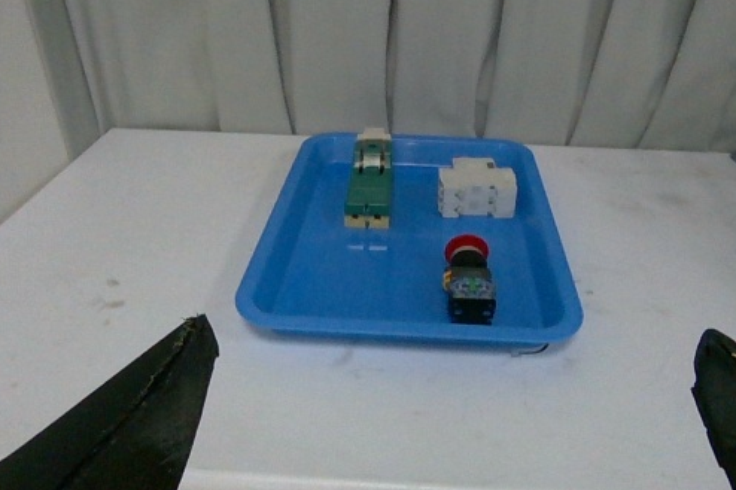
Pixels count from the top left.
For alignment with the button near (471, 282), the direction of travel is right.
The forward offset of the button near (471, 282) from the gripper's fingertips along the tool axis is 0.292m.
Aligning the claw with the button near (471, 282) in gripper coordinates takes 0.054m to the right and 0.218m down.
